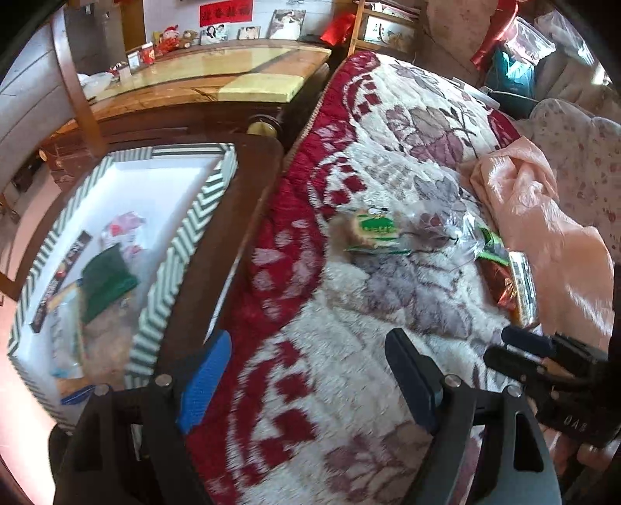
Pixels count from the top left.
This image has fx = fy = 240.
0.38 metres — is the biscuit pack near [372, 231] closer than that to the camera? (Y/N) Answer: Y
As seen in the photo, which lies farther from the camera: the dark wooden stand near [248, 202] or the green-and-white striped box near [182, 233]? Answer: dark wooden stand
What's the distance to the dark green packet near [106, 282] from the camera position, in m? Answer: 0.138
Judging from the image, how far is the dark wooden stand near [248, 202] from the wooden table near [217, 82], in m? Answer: 0.451
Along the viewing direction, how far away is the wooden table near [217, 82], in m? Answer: 0.420
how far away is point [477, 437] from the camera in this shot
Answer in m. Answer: 0.146
